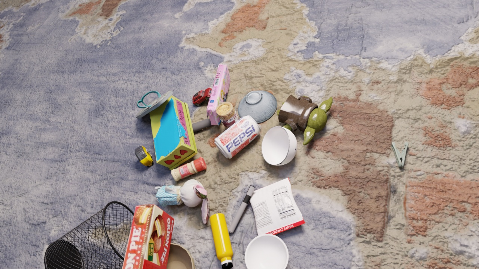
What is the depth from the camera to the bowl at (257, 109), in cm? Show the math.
Opposite edges: (238, 107), (277, 106)
True span across the view ≈ 12.9 cm
Span in pixels = sqrt((277 - 238)^2 + (107 - 106)^2) = 39 px
Focal length ≈ 340 px
Depth = focal length * true span / span in pixels = 340 * 12.9 / 39 = 112.5 cm
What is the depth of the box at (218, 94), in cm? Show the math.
Opposite edges: (227, 66), (211, 124)
True span across the view ≈ 20.7 cm
Span in pixels = sqrt((227 - 211)^2 + (124 - 66)^2) = 60 px
Depth = focal length * true span / span in pixels = 340 * 20.7 / 60 = 117.3 cm
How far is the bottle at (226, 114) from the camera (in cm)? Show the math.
Opposite edges: (220, 103), (232, 124)
True span across the view ≈ 7.8 cm
Span in pixels = sqrt((232 - 220)^2 + (124 - 103)^2) = 24 px
Depth = focal length * true span / span in pixels = 340 * 7.8 / 24 = 110.5 cm
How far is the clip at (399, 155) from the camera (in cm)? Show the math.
Opposite edges: (392, 142), (403, 167)
True span across the view ≈ 7.4 cm
Span in pixels = sqrt((403 - 392)^2 + (167 - 142)^2) = 27 px
Depth = focal length * true span / span in pixels = 340 * 7.4 / 27 = 93.2 cm
